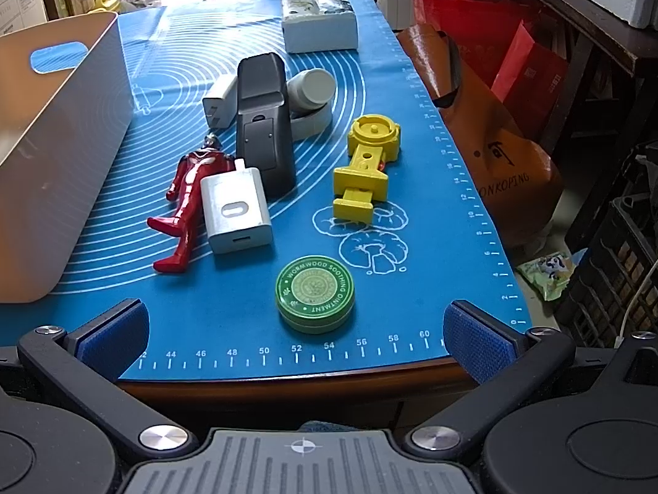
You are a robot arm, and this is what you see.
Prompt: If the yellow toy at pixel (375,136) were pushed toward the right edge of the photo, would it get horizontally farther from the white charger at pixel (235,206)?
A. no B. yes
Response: B

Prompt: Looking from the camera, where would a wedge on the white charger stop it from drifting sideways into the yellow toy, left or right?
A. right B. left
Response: A

